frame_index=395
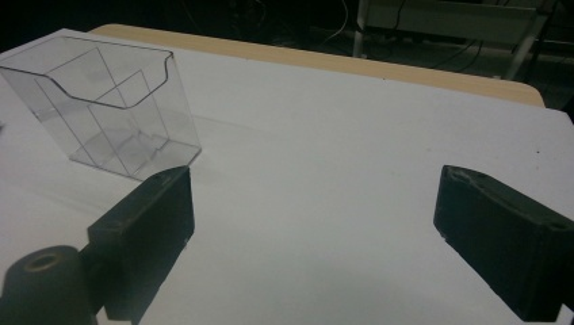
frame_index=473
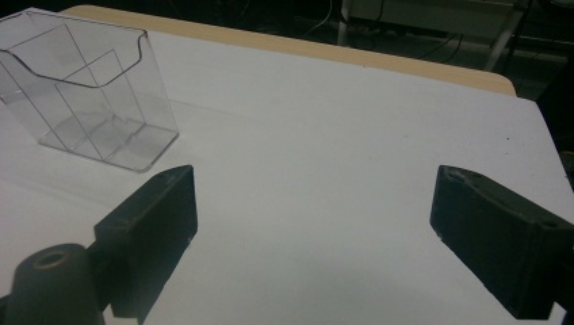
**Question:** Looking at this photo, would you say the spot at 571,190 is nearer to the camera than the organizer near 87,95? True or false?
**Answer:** false

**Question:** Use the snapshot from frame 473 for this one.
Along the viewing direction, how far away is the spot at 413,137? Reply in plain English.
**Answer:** The depth is 28.6 cm.

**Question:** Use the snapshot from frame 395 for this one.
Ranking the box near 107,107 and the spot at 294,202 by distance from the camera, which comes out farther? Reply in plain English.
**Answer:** The farther one is the spot at 294,202.

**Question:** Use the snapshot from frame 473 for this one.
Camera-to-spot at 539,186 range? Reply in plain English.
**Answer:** Roughly 24.6 cm from the viewpoint.

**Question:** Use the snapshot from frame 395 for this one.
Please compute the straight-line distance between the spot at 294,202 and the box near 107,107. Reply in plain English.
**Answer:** ~15.4 cm

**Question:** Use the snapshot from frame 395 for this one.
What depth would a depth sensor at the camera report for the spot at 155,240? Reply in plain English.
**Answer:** 7.1 cm.

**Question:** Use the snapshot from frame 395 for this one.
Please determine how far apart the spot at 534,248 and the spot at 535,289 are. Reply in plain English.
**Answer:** roughly 0.9 cm

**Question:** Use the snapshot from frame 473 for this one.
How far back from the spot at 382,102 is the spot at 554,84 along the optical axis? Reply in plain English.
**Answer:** Around 64.3 cm deeper.

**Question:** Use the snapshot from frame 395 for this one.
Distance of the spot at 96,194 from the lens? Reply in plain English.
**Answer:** The camera is 25.9 cm from the spot at 96,194.

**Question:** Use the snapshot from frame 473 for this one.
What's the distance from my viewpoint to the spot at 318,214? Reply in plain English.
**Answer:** Approximately 22.6 cm.

